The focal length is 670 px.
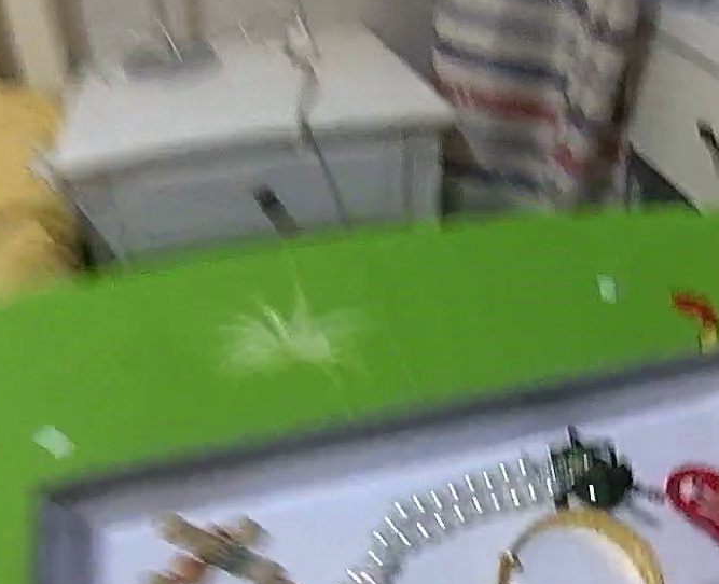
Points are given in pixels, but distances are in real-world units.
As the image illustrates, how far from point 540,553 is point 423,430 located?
0.060 meters

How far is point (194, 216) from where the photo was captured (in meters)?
0.862

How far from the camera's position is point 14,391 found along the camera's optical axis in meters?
0.265

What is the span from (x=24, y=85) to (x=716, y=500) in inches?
45.05

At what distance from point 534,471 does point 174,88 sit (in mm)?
861

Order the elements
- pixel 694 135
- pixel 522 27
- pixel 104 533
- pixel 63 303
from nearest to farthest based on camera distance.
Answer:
pixel 104 533
pixel 63 303
pixel 694 135
pixel 522 27

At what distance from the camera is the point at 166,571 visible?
0.651 ft

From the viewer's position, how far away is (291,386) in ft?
0.890

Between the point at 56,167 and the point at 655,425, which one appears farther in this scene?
the point at 56,167

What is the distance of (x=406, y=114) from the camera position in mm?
865

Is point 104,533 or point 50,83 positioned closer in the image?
point 104,533

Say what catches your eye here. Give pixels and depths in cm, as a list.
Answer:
- tray (64, 580): 18.2 cm

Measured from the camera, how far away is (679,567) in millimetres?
207

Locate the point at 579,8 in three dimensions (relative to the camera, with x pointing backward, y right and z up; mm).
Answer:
(-780, 291, 377)

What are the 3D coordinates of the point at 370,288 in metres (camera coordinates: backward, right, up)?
(-0.322, 0.005, 0.002)

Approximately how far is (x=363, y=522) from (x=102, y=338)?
0.498 feet

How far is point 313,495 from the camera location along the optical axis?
0.738 ft

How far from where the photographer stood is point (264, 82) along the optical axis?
940 mm
